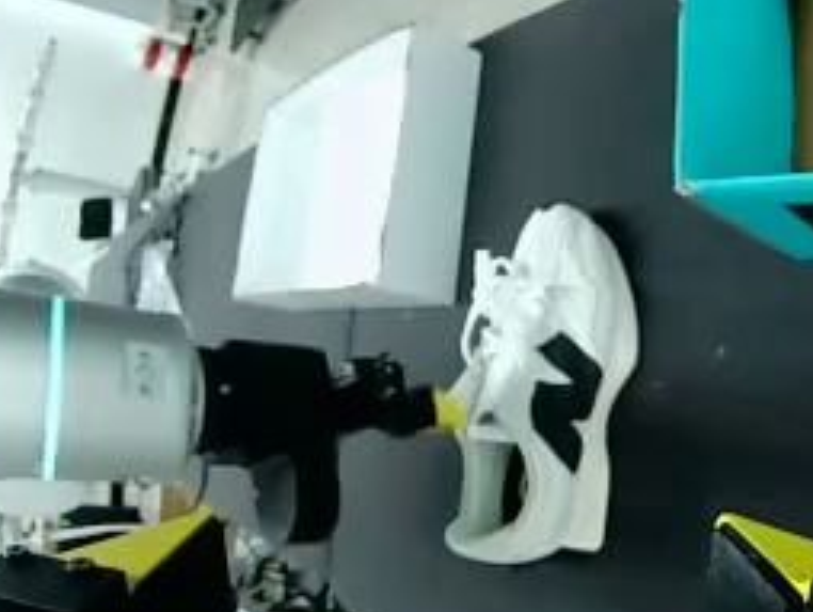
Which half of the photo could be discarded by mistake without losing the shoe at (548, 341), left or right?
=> left
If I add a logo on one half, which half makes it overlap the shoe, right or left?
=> right
